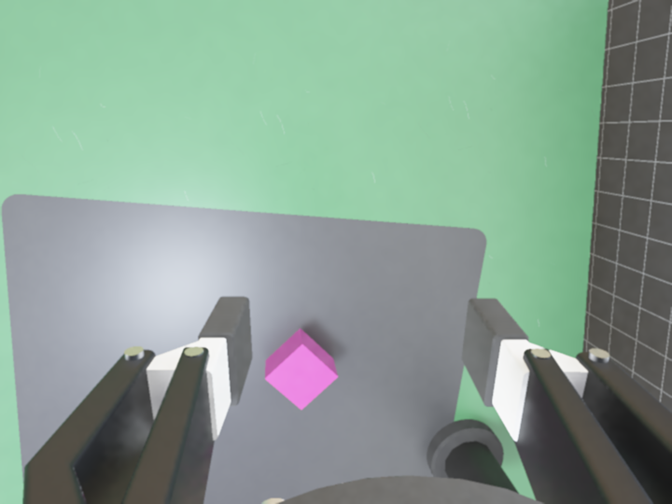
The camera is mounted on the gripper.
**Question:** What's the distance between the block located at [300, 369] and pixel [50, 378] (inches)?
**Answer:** about 10.0 inches

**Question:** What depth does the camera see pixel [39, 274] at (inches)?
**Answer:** about 17.0 inches

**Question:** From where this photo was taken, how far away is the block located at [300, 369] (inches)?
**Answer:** about 17.7 inches

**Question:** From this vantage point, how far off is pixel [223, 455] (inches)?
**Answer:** about 20.0 inches

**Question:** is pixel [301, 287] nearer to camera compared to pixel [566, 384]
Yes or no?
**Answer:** no

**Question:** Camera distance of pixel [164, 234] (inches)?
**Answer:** about 17.2 inches

